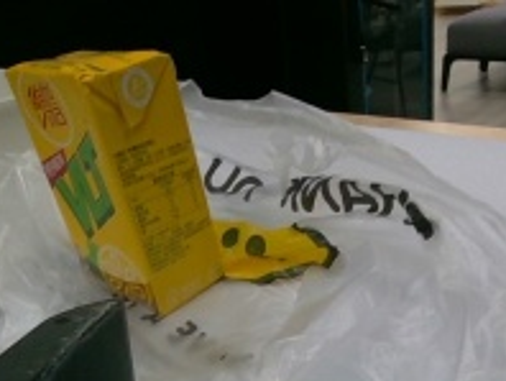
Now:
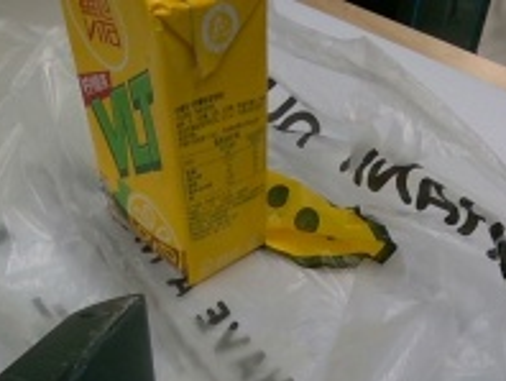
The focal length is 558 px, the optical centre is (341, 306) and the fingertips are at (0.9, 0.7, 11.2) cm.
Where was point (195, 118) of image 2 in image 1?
[132, 161]
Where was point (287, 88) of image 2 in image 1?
[230, 160]
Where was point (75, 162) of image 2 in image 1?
[54, 246]
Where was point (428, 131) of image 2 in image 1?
[334, 143]
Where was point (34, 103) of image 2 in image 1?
[14, 205]
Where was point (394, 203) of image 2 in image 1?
[326, 213]
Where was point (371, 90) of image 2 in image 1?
[285, 129]
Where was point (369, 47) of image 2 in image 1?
[277, 98]
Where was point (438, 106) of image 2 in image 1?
[338, 123]
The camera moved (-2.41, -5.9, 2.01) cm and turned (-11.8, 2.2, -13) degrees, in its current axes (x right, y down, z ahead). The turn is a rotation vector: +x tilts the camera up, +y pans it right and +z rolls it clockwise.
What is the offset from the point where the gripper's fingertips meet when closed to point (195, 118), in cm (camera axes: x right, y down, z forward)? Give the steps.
Match in image 1: (132, 161)
Lens distortion: small
Without the rotation = (132, 161) rotated by (11.8, -2.2, 13) degrees = (143, -25)
Disparity in y = -25 - 118 = -143 px
Pixels from centre = -25 - 306 = -331 px
Depth = (focal length × move down - pixels from centre × move ahead) / disparity = (558 × (-5.9) - (-331) × 2.01) / (-143) = (-3292.2 - (-665.31)) / (-143) = -2626.89 / (-143) = 18.4 cm
Right of the camera = (x - centre x) × depth / focal length = (195 - 341) × 18.4 / 558 = -4.8 cm
Down from the camera = (y - centre y) × depth / focal length = (118 - 306) × 18.4 / 558 = -6.2 cm
From the fingertips = (right, down, depth) - fingertips = (-4.8, -6.2, 18.4) - (0.9, 0.7, 11.2) = (-5.7, -6.9, 7.2) cm
Would the fingertips close on that exact spot? no
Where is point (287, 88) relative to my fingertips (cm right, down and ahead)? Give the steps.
Match in image 1: (230, 160)
Lens distortion: small
Without the rotation = (230, 160) rotated by (11.8, -2.2, 13) degrees = (250, 1)
Disparity in y = 1 - 88 = -87 px
Pixels from centre = 1 - 306 = -305 px
Depth = (focal length × move down - pixels from centre × move ahead) / disparity = (558 × (-5.9) - (-305) × 2.01) / (-87) = (-3292.2 - (-613.05)) / (-87) = -2679.15 / (-87) = 30.8 cm
Right of the camera = (x - centre x) × depth / focal length = (287 - 341) × 30.8 / 558 = -3.0 cm
Down from the camera = (y - centre y) × depth / focal length = (88 - 306) × 30.8 / 558 = -12.0 cm
From the fingertips = (right, down, depth) - fingertips = (-3.0, -12.0, 30.8) - (0.9, 0.7, 11.2) = (-3.9, -12.7, 19.6) cm
Would the fingertips close on that exact spot? no
